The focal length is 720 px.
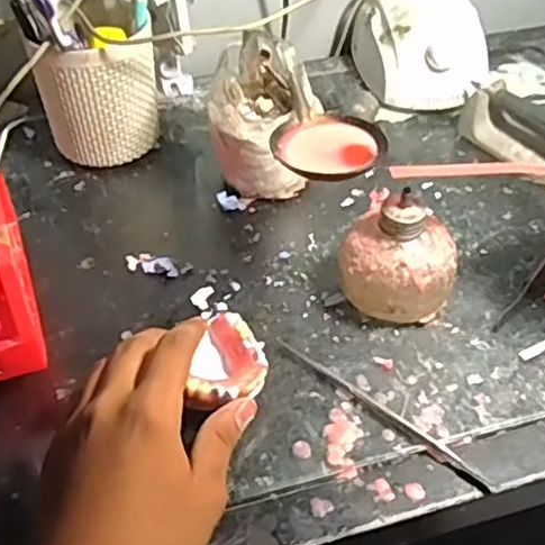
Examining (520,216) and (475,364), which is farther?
(520,216)

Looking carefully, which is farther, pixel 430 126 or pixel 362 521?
pixel 430 126

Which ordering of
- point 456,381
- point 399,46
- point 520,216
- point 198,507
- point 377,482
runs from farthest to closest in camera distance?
point 399,46, point 520,216, point 456,381, point 377,482, point 198,507

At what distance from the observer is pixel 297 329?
0.471 meters

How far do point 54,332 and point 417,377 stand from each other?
0.771 feet

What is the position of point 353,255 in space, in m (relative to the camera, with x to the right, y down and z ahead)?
(0.052, -0.011, 0.457)

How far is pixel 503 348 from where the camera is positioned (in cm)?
45.7

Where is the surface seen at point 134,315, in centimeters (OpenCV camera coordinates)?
(-9.2, 2.8, 47.9)

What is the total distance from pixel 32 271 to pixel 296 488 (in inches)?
9.74

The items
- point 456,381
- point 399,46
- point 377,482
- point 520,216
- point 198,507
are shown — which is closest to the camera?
point 198,507

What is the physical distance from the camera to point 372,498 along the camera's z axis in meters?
0.388

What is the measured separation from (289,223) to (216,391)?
18.2 cm

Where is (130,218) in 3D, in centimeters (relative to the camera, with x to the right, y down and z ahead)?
(-10.9, -4.2, 55.2)

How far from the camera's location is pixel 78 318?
48.0cm

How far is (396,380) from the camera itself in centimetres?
44.1

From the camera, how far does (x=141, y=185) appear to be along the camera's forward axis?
0.580 m

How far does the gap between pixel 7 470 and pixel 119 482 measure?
10.2cm

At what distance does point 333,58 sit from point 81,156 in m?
0.287

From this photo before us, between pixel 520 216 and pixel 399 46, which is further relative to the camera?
pixel 399 46

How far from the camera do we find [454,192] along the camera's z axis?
57.1 cm

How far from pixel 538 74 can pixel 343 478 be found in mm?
482

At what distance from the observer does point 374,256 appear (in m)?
0.450

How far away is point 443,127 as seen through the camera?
639 mm
